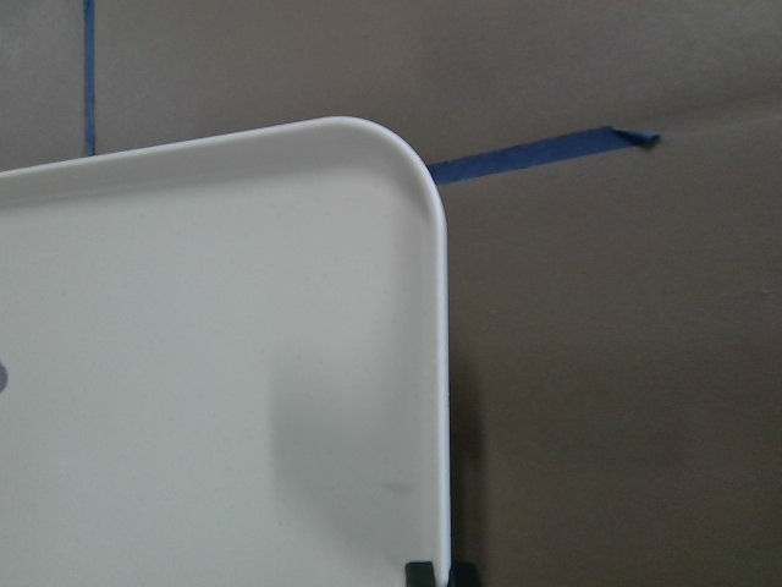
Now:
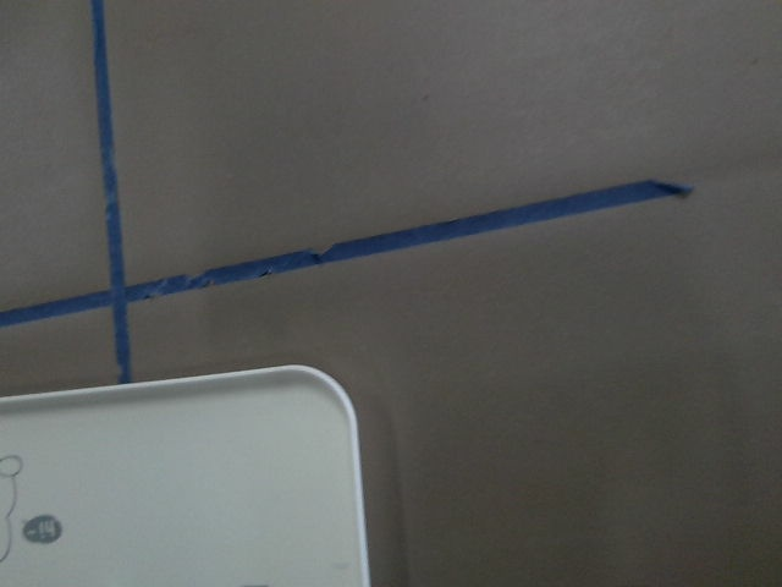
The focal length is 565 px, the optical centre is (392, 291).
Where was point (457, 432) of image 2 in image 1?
hidden
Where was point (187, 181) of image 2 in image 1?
[150, 130]
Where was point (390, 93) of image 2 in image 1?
[338, 25]
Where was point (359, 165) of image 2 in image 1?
[302, 108]
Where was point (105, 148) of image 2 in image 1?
[89, 98]
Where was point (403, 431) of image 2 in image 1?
hidden
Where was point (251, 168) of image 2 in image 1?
[204, 114]
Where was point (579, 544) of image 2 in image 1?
[492, 559]
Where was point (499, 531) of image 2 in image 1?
hidden
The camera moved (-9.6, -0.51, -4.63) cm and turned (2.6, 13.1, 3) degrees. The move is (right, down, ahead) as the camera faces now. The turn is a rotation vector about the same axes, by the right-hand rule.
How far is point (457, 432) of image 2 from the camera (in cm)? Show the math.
Match in image 1: hidden, so can't triangulate
Estimated depth ≈ 29.0 cm
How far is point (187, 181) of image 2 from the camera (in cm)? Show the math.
Match in image 1: (150, 130)
Lens distortion: small
Corrected for the turn = (150, 130) rotated by (-2.6, -13.1, -3) degrees = (-27, 155)
Disparity in x = -27 − 187 = -214 px
Pixels from centre = -27 − 392 = -419 px
Depth = (focal length × move right − pixels from centre × move ahead) ÷ disparity = (565 × (-9.6) − (-419) × (-4.63)) ÷ (-214) = (-5424 − 1939.97) ÷ (-214) = -7363.97 ÷ (-214) = 34.4 cm
